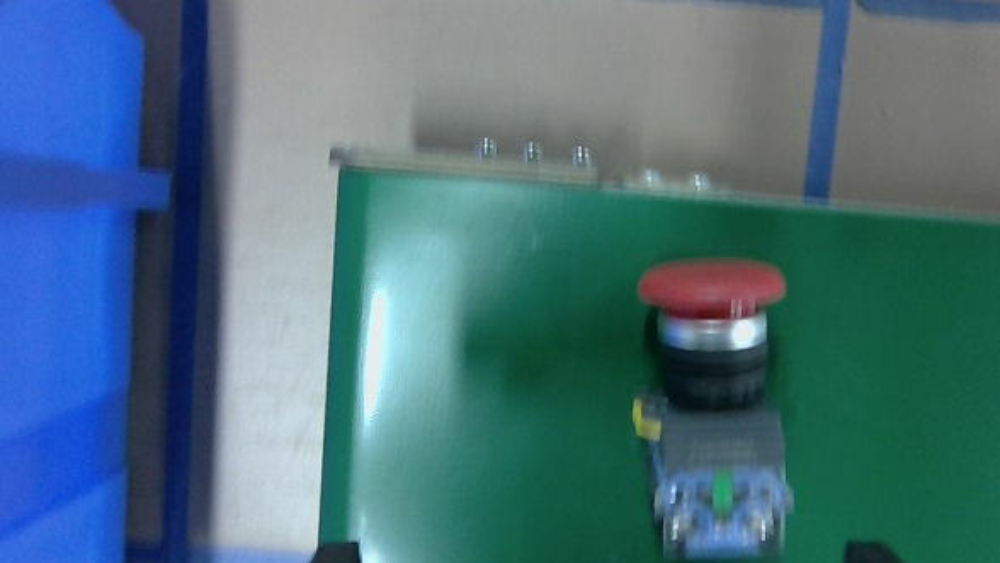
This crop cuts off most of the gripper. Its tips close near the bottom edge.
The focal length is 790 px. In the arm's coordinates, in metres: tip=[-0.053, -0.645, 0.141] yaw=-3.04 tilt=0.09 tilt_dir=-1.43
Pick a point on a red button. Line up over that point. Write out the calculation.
Red button: pixel (698, 290)
Spot straight below the gripper: (592, 456)
Error right in the image ≈ 0.030 m
Error up in the image ≈ 0.050 m
Image right, in the arm's axes = (cos(yaw), sin(yaw)) = (cos(-3.04), sin(-3.04)) = (-0.995, -0.101)
Image up, in the arm's axes = (-sin(yaw), cos(yaw)) = (0.101, -0.995)
Move = error right × image right + error up × image up = 0.030 × (-0.995, -0.101) + 0.050 × (0.101, -0.995) = (-0.025, -0.053) m
New position = tip + move = (-0.053, -0.645) + (-0.025, -0.053) = (-0.078, -0.698) m
Distance to move = √((-0.025)² + (-0.053)²) = 0.059 m
Lined up before moving (within 0.02 m)? 0.059 ≥ 0.02, so no
